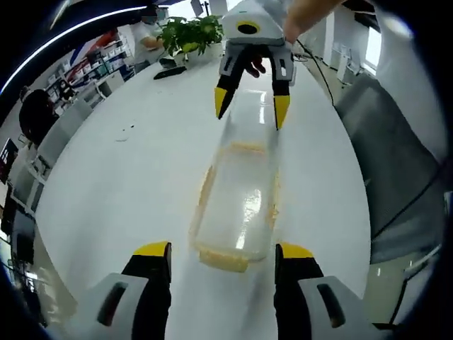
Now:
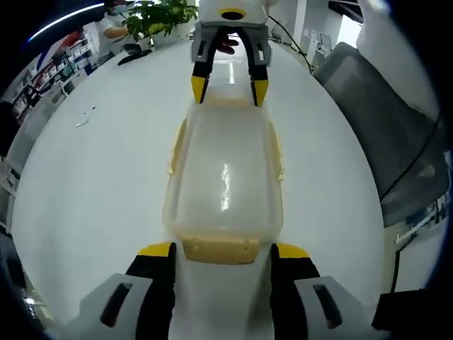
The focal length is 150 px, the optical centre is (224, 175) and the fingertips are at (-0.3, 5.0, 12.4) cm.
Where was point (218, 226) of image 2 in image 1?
[224, 245]
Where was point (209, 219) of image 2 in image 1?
[220, 239]
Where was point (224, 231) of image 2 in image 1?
[228, 248]
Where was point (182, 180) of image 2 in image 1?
[205, 210]
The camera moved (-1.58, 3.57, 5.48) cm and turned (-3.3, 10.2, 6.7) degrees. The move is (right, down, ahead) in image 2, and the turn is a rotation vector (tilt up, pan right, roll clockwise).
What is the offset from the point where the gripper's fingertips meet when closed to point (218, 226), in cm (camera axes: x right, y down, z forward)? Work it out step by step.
In image 1: (224, 245)
Lens distortion: too large to triangulate
Depth ≈ 13.1 cm
Right of the camera = (x - centre x) × depth / focal length = (218 - 224) × 13.1 / 150 = -0.5 cm
Down from the camera = (y - centre y) × depth / focal length = (226 - 175) × 13.1 / 150 = 4.5 cm
From the fingertips = (right, down, depth) - fingertips = (-0.5, 4.5, 13.1) - (-0.3, 5.0, 12.4) = (-0.2, -0.5, 0.7) cm
Between the fingers? maybe
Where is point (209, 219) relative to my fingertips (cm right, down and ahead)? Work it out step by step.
In image 1: (220, 239)
Lens distortion: too large to triangulate
Depth ≈ 13.4 cm
Right of the camera ≈ -1.3 cm
Down from the camera ≈ 4.1 cm
From the fingertips = (right, down, depth) - fingertips = (-1.3, 4.1, 13.4) - (-0.3, 5.0, 12.4) = (-1.0, -0.9, 1.0) cm
Between the fingers? maybe
